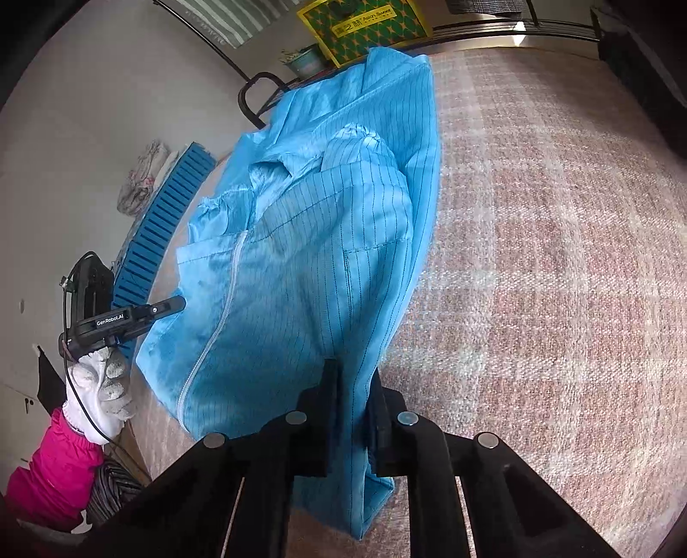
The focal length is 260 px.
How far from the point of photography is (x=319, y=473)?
0.064 m

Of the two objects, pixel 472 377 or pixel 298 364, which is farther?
pixel 298 364

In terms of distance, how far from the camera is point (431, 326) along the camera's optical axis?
0.439 ft

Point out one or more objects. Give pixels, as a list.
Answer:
- gathered cuff (357,133)

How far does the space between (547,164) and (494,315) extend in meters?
0.112

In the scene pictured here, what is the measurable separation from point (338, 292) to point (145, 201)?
2.559 meters

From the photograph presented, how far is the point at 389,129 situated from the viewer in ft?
0.592

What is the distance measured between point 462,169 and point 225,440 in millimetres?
196

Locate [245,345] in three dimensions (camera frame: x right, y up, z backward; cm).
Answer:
(-6.9, -3.2, -17.1)

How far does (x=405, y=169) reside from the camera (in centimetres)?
15.2

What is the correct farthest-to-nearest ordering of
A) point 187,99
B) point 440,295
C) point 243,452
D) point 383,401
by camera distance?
point 187,99, point 440,295, point 383,401, point 243,452

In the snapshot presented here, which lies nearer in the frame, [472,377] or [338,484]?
[338,484]

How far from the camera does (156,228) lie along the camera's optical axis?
1522 mm

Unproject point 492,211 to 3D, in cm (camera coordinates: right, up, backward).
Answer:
(8.7, 5.2, -13.4)

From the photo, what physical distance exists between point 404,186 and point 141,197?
8.320 feet

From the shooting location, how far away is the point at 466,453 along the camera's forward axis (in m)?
0.062

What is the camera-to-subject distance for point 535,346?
0.100 metres

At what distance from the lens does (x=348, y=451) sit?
9.3 centimetres
